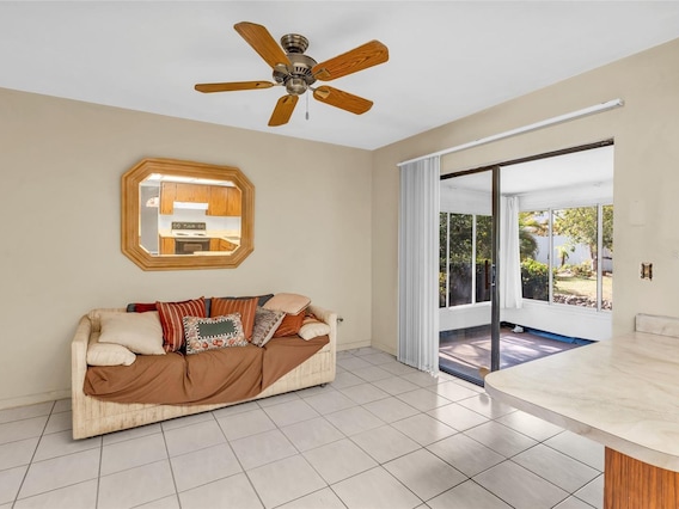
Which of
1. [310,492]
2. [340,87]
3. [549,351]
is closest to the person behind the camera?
[310,492]

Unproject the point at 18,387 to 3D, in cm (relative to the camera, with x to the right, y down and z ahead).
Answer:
(-267, 111, 297)

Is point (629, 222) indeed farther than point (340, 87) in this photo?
No

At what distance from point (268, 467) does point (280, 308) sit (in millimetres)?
1536

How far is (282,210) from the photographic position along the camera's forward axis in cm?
416

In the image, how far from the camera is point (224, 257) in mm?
3806

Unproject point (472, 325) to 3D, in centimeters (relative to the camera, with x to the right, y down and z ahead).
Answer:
(166, 89, 457)

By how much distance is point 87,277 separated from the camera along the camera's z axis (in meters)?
3.19

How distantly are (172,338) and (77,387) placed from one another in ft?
2.43

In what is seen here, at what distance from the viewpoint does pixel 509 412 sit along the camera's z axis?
2955 millimetres

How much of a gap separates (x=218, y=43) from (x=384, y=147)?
8.84ft

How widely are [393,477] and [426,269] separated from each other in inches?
86.3

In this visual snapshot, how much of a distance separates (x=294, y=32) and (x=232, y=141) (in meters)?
1.93

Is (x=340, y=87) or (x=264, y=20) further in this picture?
(x=340, y=87)

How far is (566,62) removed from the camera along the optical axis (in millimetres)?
2515

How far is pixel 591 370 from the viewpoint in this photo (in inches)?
59.5

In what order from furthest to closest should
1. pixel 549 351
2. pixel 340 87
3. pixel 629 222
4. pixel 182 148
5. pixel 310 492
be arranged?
1. pixel 549 351
2. pixel 182 148
3. pixel 340 87
4. pixel 629 222
5. pixel 310 492

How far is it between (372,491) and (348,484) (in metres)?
0.14

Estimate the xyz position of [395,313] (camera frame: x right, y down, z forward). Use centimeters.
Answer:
(68, 72, 445)

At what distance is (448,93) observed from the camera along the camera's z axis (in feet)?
9.84

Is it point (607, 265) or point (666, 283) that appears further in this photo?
point (607, 265)

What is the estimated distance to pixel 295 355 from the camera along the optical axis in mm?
3237

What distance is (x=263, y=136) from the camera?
13.2 ft
